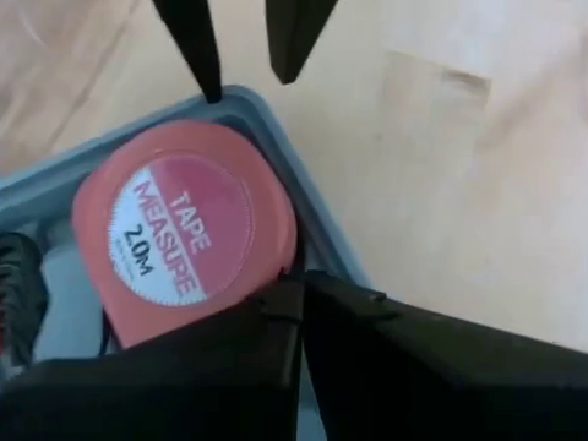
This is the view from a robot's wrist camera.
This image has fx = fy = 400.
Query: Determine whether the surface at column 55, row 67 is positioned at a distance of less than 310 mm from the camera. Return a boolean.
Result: True
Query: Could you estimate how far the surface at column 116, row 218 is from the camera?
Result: 107 mm
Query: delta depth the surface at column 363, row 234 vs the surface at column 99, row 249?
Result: 30 mm
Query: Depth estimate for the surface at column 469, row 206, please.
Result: 141 mm
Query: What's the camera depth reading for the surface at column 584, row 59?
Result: 161 mm
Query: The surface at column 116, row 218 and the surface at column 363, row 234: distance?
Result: 79 mm
